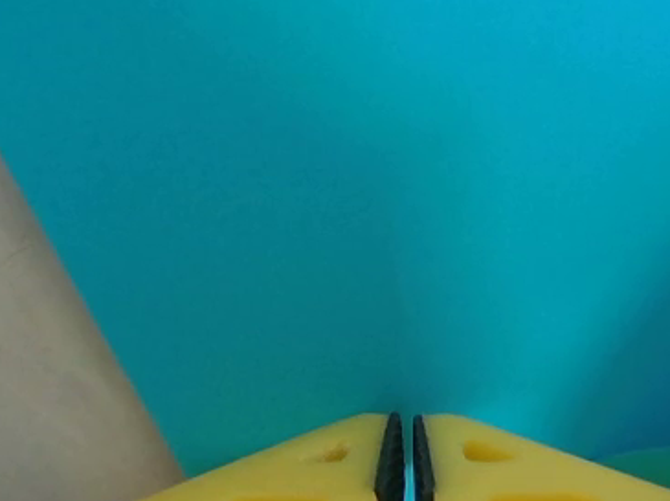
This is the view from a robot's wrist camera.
Q1. Measure how far the teal paper seen at <362, 111> is from the gripper's fingertips. Report lengths in cm. Write numbers in words.
A1. four centimetres

